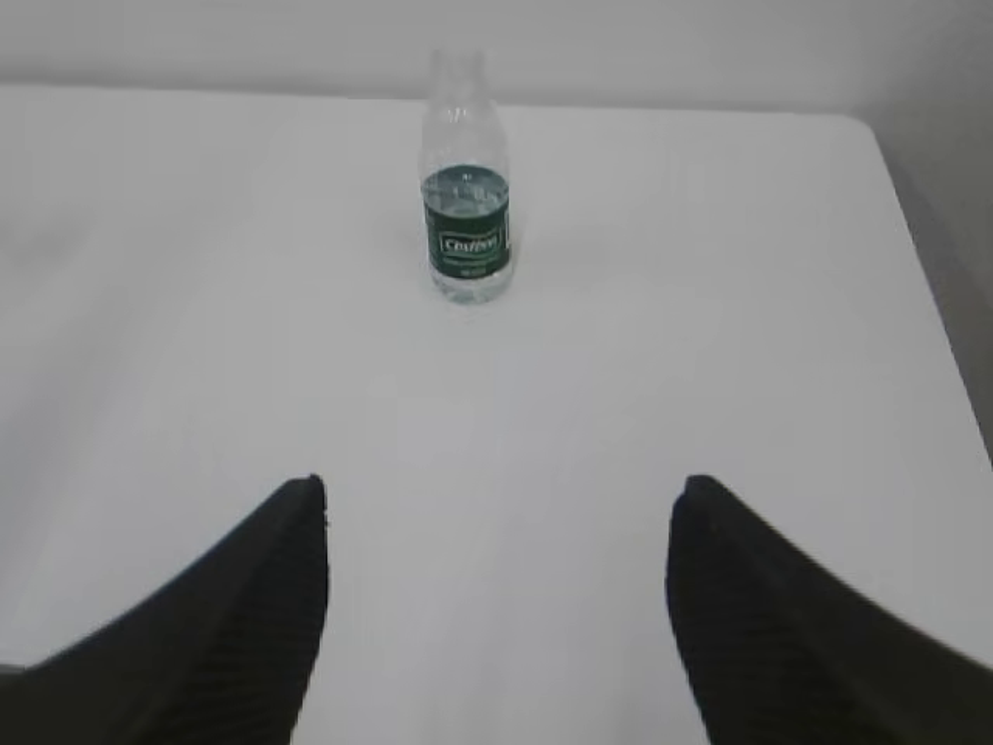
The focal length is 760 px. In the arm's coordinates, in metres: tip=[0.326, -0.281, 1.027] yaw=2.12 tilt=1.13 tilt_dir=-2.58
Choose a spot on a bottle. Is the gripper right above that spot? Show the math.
Bottle: pixel (463, 143)
Where the gripper would land: below the picture
Offset right in the picture: about -0.015 m
Offset up in the picture: about 0.329 m
Picture right, in the arm's axes = (cos(yaw), sin(yaw)) = (cos(2.12), sin(2.12)) = (-0.522, 0.853)
Picture up, in the arm's axes = (-sin(yaw), cos(yaw)) = (-0.853, -0.522)
Move = offset right * picture right + offset up * picture up = -0.015 * (-0.522, 0.853) + 0.329 * (-0.853, -0.522) = (-0.273, -0.185) m
New position = tip + move = (0.326, -0.281) + (-0.273, -0.185) = (0.053, -0.466) m
Distance to move = sqrt((-0.273)^2 + (-0.185)^2) = 0.330 m
Lined up (within 0.02 m)? 0.330 >= 0.02, so no
